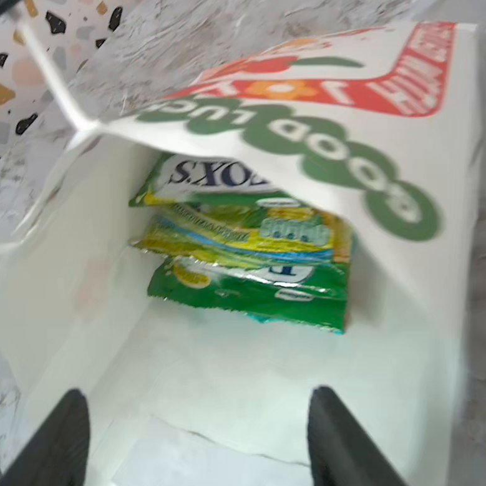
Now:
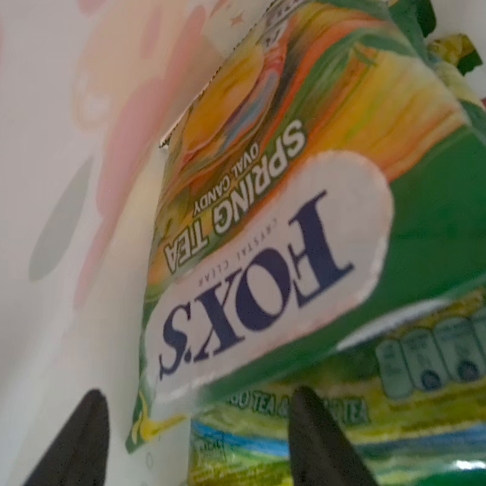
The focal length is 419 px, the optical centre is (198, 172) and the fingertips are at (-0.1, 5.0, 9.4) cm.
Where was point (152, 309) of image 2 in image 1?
[171, 156]
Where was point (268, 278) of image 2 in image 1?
[241, 171]
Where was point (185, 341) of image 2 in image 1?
[188, 175]
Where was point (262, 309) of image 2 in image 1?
[232, 180]
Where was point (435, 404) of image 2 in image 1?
[273, 242]
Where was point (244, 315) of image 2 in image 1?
[223, 178]
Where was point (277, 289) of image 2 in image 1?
[243, 176]
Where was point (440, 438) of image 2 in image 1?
[267, 254]
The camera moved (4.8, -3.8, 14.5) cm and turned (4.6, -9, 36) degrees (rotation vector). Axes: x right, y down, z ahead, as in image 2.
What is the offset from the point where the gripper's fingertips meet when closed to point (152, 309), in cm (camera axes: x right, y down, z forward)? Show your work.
In image 1: (171, 156)
Lens distortion: small, but non-square pixels can throw off triangulation
Depth by eye ≈ 15.7 cm
Right of the camera ≈ -1.7 cm
Down from the camera ≈ 4.8 cm
Offset = (right, down, depth) − fingertips = (-1.7, 4.8, 15.7) − (-0.1, 5.0, 9.4) = (-1.6, -0.2, 6.3) cm
Between the fingers? no
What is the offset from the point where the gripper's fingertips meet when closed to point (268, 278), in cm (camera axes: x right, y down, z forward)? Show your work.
In image 1: (241, 171)
Lens distortion: small, but non-square pixels can throw off triangulation
Depth by eye ≈ 11.6 cm
Right of the camera ≈ 1.9 cm
Down from the camera ≈ 2.7 cm
Offset = (right, down, depth) − fingertips = (1.9, 2.7, 11.6) − (-0.1, 5.0, 9.4) = (2.0, -2.3, 2.2) cm
Between the fingers? no
